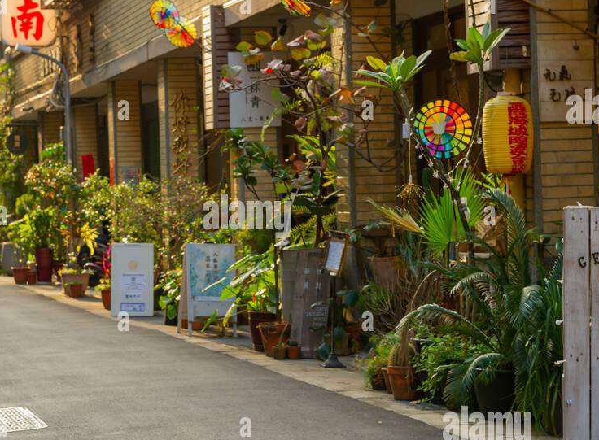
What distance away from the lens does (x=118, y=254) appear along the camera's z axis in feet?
64.7

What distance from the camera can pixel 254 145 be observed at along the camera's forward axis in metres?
16.1

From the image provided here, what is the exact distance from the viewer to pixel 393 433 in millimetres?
10005

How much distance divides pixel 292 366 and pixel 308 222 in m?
2.41

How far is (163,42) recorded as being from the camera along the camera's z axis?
2187 cm

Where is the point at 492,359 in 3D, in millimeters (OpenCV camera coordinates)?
(1452, 1047, 10221)

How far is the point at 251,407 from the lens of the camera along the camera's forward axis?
11.4 m

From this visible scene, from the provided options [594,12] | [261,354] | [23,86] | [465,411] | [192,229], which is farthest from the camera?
[23,86]

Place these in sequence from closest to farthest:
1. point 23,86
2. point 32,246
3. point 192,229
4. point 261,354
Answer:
point 261,354, point 192,229, point 32,246, point 23,86

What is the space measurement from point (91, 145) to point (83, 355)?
17.3 m

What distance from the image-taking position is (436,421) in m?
10.5

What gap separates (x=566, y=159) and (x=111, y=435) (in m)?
4.62

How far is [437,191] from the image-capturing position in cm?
1531

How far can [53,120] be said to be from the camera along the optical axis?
33.4m

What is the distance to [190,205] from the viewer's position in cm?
1979

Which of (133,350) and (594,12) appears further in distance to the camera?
(133,350)

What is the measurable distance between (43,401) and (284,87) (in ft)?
22.6

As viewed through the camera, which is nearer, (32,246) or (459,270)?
(459,270)

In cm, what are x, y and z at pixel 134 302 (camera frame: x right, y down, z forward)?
(-246, 123, 2011)

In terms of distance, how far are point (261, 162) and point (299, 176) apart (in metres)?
0.73

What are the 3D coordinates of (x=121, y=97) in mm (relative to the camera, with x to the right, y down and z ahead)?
(-3529, -2439, 26830)

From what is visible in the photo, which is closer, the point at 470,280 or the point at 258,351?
the point at 470,280

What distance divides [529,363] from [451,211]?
2096 millimetres
